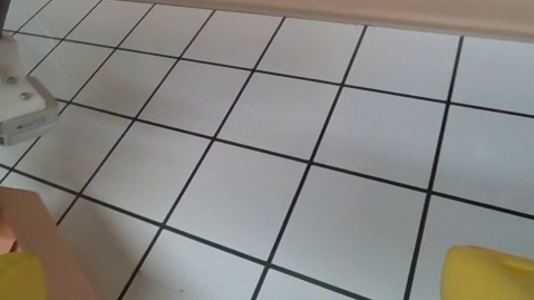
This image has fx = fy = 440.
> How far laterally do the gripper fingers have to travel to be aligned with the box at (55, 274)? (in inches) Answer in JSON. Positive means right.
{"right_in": -4.6}
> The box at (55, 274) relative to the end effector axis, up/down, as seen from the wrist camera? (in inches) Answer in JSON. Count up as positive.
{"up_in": -5.9}
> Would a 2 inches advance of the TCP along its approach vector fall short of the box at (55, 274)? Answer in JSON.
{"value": true}
